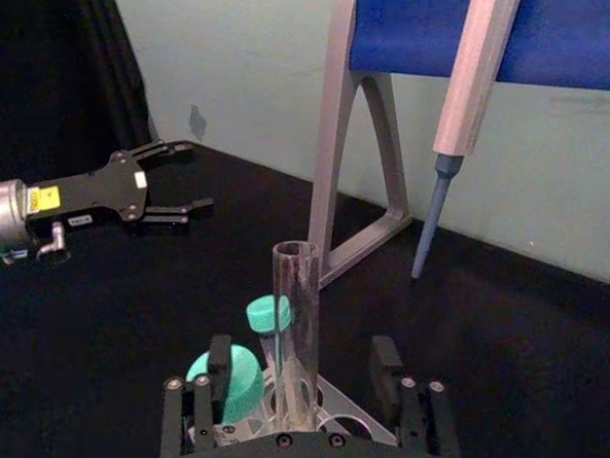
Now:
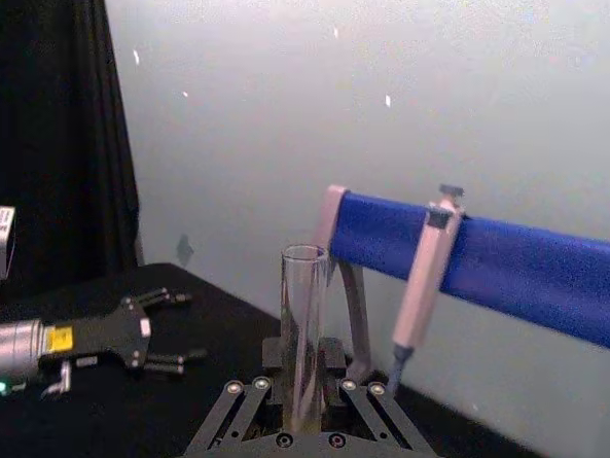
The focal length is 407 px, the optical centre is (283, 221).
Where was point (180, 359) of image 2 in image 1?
[183, 210]
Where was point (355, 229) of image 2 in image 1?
[378, 25]
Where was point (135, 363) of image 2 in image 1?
[132, 217]
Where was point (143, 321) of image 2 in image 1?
[138, 175]
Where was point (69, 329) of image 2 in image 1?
[54, 188]
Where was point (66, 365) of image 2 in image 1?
[57, 225]
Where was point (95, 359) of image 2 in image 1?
[88, 217]
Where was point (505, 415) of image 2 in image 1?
[568, 248]
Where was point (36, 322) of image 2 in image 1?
[13, 183]
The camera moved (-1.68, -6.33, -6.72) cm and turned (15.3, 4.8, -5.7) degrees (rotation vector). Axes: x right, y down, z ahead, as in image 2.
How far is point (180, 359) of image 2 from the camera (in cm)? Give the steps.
Same point in image 1: (183, 210)
Lens distortion: small
Without the rotation = (183, 210) rotated by (-15.3, -4.8, 5.7) degrees = (139, 309)
Disparity in y = 309 - 359 = -50 px
Pixels from centre = 309 - 221 = 88 px
Depth = (focal length · move down - pixels from centre · move ahead) / disparity = (407 · (-6.33) - 88 · (-6.72)) / (-50) = (-2576.31 - (-591.36)) / (-50) = -1984.95 / (-50) = 39.7 cm
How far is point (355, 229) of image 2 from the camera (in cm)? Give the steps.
Same point in image 1: (378, 25)
Lens distortion: small
Without the rotation = (378, 25) rotated by (-15.3, -4.8, 5.7) degrees = (348, 156)
Disparity in y = 156 - 229 = -73 px
Pixels from centre = 156 - 221 = -65 px
Depth = (focal length · move down - pixels from centre · move ahead) / disparity = (407 · (-6.33) - (-65) · (-6.72)) / (-73) = (-2576.31 - 436.8) / (-73) = -3013.11 / (-73) = 41.3 cm
